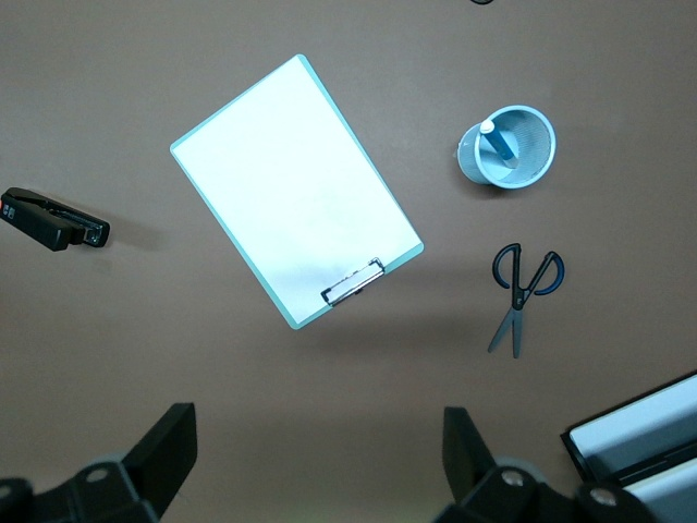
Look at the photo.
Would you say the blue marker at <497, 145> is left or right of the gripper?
Right
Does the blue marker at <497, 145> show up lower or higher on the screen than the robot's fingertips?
Higher
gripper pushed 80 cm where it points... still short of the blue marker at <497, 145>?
No
